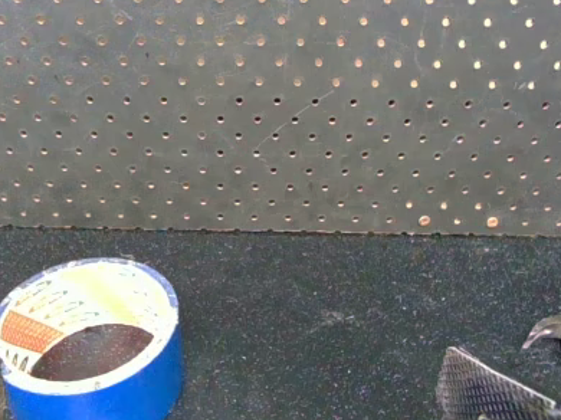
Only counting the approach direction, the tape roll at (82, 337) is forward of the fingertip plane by 14 centimeters.
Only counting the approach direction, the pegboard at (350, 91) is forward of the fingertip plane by 24 centimeters.
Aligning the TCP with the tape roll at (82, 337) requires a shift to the left.
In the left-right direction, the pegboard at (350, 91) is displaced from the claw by 8 centimeters right.
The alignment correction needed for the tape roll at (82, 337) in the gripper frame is 9 centimeters left and 13 centimeters down.
